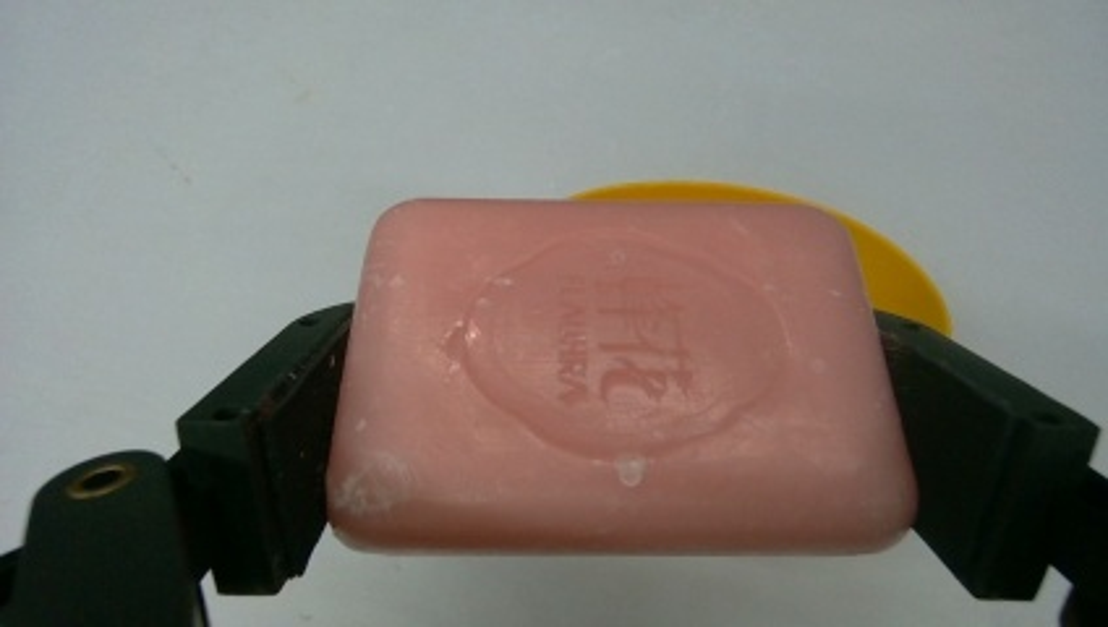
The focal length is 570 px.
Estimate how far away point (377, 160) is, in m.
0.269
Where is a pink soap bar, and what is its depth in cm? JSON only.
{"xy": [618, 393], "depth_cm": 7.4}
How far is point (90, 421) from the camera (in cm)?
23.2
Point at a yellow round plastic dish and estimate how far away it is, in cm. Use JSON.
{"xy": [905, 293], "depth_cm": 15.8}
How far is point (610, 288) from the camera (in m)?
0.081
